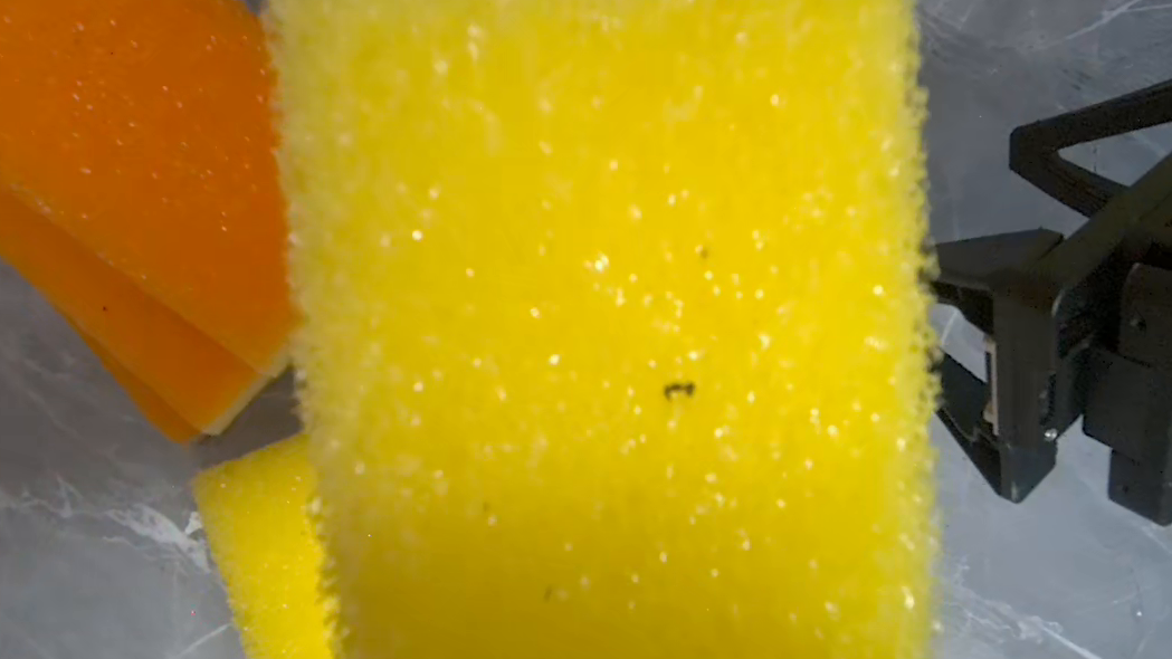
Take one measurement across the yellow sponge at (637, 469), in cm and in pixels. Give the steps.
Actual size: about 6.6 cm
Edge pixels: (319, 491), (929, 449)
Size in pixels = sqrt((929 - 319)^2 + (491 - 449)^2) = 611 px
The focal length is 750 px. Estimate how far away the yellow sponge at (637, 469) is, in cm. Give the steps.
Distance from the camera = focal length * actual size / size in pixels = 750 * 6.6 / 611 = 8.1 cm
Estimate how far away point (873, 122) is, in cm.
7.9
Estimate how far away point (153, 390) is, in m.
0.199
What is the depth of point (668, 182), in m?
0.078
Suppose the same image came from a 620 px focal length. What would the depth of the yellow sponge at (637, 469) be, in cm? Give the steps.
Distance from the camera = focal length * actual size / size in pixels = 620 * 6.6 / 611 = 6.7 cm
